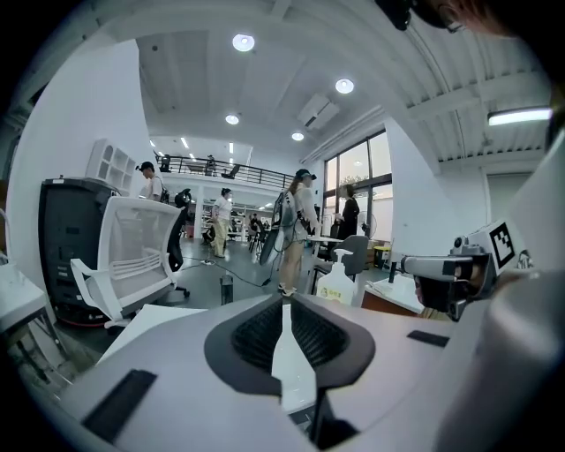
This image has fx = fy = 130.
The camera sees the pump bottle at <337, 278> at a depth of 0.4 m.
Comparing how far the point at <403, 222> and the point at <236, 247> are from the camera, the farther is the point at <236, 247>.
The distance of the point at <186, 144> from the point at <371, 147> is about 8.8 m.
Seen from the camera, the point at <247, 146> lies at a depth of 6.4 m.
